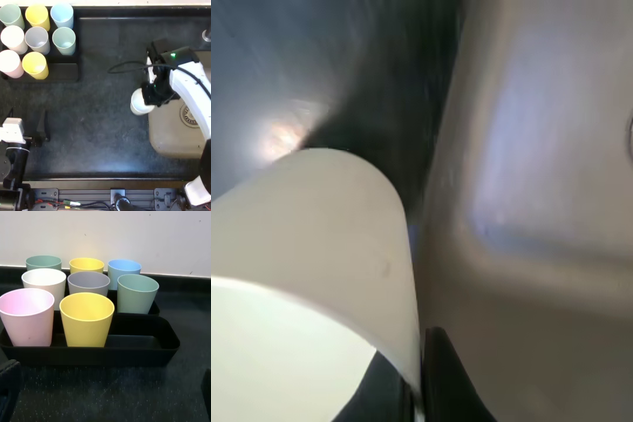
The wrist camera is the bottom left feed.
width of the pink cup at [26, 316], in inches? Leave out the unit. 2.6
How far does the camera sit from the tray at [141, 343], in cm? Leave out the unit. 33.2
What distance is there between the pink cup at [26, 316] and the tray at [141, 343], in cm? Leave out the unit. 19.6
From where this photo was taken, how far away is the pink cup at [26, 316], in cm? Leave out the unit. 22.8
